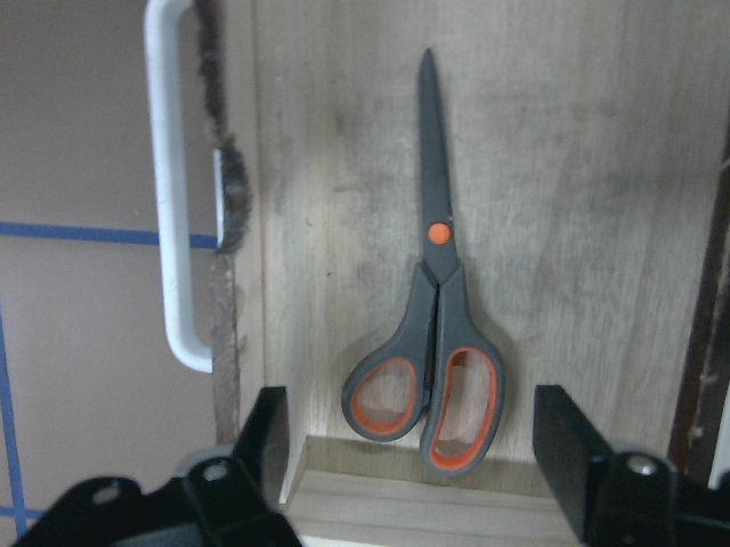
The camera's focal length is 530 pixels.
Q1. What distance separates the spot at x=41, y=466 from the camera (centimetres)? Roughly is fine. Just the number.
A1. 45

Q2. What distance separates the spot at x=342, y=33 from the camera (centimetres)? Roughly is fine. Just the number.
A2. 24

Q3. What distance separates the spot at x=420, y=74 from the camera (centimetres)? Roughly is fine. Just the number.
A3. 25

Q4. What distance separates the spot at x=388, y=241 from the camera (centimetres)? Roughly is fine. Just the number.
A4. 27

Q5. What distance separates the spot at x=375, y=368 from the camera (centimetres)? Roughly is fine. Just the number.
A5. 28

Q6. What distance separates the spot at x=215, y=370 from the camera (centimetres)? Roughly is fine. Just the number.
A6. 21

